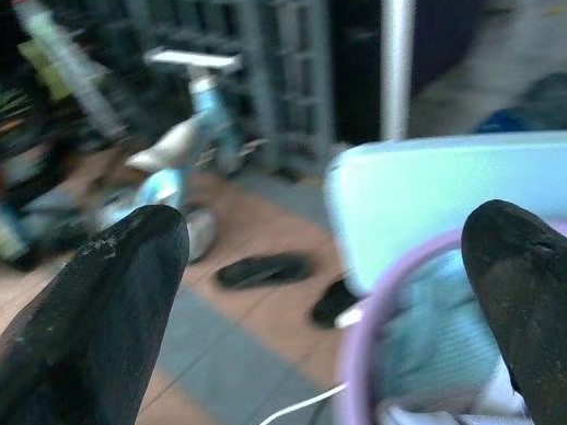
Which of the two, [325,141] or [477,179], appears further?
[325,141]

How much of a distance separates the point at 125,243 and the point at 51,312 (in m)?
0.017

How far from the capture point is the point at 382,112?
1.193 meters

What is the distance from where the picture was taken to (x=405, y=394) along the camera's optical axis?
0.318 metres

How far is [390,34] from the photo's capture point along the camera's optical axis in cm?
104.7

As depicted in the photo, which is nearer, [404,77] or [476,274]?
[476,274]

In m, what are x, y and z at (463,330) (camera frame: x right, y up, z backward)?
(0.141, -0.092, -0.341)

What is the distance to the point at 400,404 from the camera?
30.6cm

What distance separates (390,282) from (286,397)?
1.998 ft

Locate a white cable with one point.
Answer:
[265,423]

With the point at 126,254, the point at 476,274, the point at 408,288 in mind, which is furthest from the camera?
the point at 408,288

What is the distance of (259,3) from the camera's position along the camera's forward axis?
3.570ft

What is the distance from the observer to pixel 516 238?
3.17 inches

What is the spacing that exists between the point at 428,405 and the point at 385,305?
85mm

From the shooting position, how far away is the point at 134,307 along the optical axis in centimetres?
7.3

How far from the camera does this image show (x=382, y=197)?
430 mm

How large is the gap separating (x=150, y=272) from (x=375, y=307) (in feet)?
1.006

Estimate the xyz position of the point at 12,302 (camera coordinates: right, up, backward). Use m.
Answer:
(-0.705, -0.235, -1.171)
